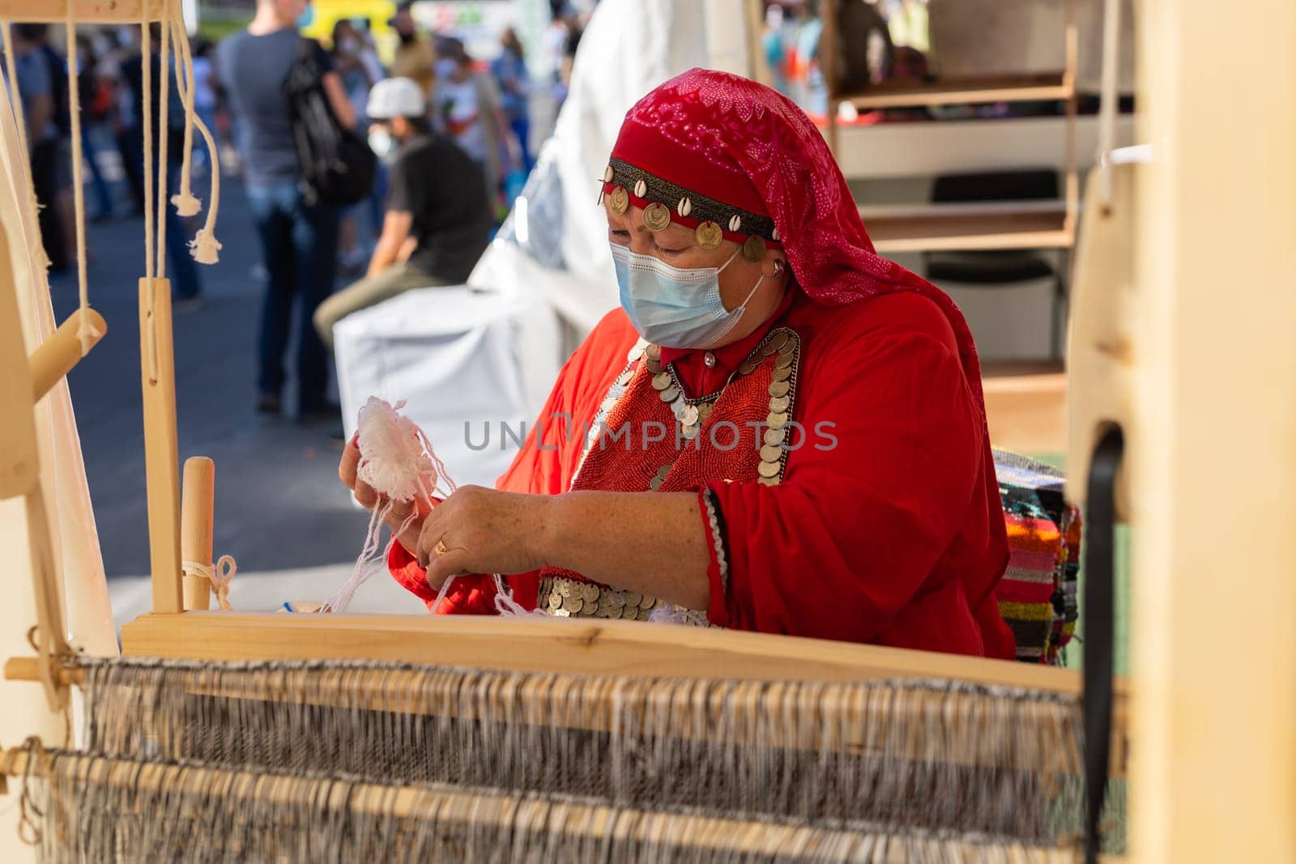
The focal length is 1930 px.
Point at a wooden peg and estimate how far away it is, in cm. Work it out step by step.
Pixel: (161, 444)
Endpoints: (153, 278), (168, 610)
Size in the image = √((168 - 153)² + (610 - 278)²) = 332 px
Actual size ≈ 25.0 cm
Depth = focal length · actual size / size in the image = 1930 · 25.0 / 332 = 145.3 cm
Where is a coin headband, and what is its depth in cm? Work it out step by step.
Pixel: (684, 205)
Endpoints: (603, 176), (778, 237)
Size in the image = √((778 - 603)² + (237 - 176)²) = 185 px
Actual size ≈ 17.0 cm
Depth = focal length · actual size / size in the image = 1930 · 17.0 / 185 = 177.4 cm
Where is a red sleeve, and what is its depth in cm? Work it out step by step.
Pixel: (857, 494)
Endpoints: (777, 631), (945, 343)
Size in the image = √((945 - 777)² + (631 - 343)²) = 333 px
Actual size ≈ 28.5 cm
Depth = focal length · actual size / size in the image = 1930 · 28.5 / 333 = 165.2 cm
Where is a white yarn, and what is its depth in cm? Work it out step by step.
Pixel: (406, 485)
Endpoints: (375, 397), (434, 611)
Size in the image = √((434 - 375)² + (611 - 397)²) = 222 px
Actual size ≈ 20.6 cm
Depth = focal length · actual size / size in the image = 1930 · 20.6 / 222 = 179.1 cm
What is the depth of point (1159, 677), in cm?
108.8
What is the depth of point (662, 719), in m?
1.277
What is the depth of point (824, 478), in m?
1.644
